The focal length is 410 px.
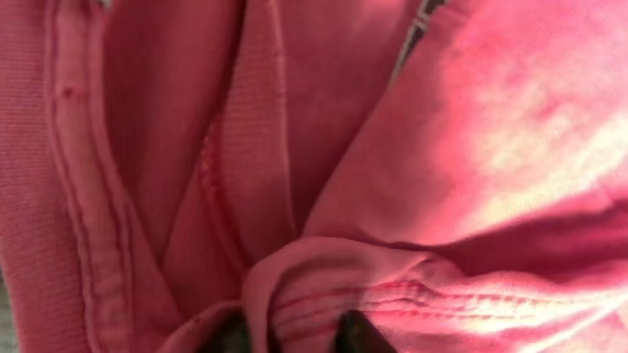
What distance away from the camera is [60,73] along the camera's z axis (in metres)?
0.082

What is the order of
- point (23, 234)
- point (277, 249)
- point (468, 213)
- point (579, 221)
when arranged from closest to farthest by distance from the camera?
point (23, 234), point (277, 249), point (468, 213), point (579, 221)

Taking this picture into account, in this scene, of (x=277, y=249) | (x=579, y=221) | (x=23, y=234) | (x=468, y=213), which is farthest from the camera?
(x=579, y=221)

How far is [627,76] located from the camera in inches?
5.46

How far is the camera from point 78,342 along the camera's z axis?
86 millimetres

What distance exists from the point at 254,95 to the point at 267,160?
1.6 cm

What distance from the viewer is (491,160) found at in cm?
12.6

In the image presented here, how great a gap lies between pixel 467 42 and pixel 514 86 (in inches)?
0.82

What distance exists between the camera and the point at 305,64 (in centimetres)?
10.7

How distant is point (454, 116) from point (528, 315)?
74 mm

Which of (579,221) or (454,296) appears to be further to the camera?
(579,221)

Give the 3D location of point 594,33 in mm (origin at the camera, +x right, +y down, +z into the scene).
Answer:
(87, -44, 131)

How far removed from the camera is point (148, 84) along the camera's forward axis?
0.090 m

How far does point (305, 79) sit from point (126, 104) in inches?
1.73

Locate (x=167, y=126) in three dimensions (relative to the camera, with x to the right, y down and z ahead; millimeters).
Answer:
(-34, -11, 93)

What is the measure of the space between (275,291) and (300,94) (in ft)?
0.163

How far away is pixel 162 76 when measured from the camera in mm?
91

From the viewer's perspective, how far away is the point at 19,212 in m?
0.081

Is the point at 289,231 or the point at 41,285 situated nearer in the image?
the point at 41,285

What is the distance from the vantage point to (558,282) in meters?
0.145

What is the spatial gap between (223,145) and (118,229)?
3.0cm

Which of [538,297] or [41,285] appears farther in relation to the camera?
[538,297]

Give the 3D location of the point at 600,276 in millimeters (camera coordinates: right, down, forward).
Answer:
(104, 36, 152)
